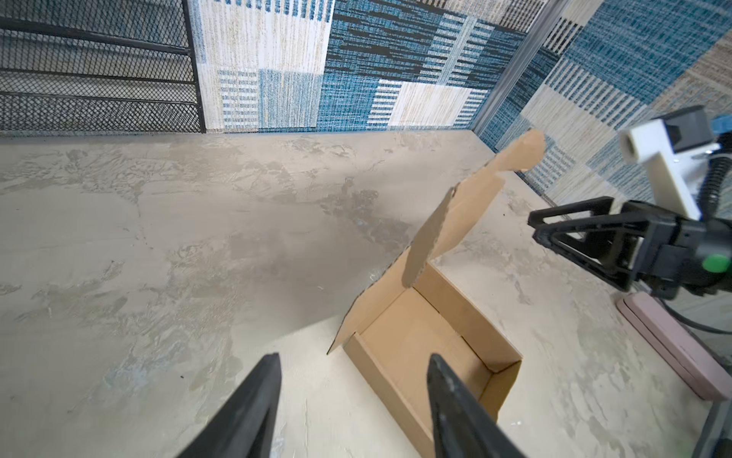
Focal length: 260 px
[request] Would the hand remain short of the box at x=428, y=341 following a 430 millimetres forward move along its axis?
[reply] no
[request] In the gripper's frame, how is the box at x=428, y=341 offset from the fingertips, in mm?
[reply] 99 millimetres to the right; 199 millimetres down; 175 millimetres forward
